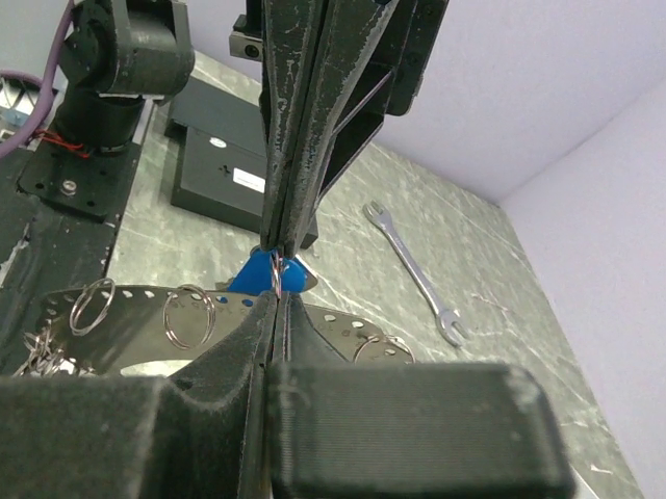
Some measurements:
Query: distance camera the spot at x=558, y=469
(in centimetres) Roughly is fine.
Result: Around 3 cm
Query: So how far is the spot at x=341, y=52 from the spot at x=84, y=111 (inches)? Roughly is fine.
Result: Around 13 in
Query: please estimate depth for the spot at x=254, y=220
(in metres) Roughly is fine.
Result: Around 0.46 m
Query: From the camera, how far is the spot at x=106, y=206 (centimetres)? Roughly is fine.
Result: Around 37 cm
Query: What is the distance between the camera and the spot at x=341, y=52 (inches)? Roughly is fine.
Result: Around 5 in
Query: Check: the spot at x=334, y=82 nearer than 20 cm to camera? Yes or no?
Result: Yes
